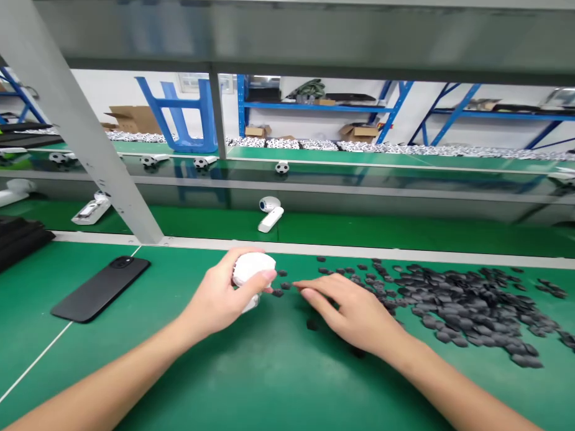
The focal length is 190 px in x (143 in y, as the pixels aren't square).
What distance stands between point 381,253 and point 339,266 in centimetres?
12.5

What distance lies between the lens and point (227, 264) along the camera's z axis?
235mm

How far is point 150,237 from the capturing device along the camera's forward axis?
39.6 centimetres

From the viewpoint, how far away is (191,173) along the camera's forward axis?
1450 mm

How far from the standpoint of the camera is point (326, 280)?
30.0 cm

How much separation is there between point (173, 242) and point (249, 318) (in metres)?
0.27

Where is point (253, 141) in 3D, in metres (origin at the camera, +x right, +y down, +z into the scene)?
(-0.392, -1.117, 2.217)

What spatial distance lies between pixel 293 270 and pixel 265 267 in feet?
0.58

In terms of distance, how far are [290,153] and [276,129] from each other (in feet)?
2.94

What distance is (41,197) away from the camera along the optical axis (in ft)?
1.94

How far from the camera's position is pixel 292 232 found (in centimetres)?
52.3

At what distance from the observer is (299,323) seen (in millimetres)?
307

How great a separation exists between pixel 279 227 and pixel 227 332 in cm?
33.0

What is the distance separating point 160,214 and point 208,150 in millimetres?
589

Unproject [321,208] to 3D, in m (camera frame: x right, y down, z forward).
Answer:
(0.109, -0.031, 0.665)

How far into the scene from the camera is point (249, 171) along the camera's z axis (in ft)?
3.17

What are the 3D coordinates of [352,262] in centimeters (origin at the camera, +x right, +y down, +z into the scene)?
(14.2, 13.9, 44.7)

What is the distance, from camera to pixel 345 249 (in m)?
0.47
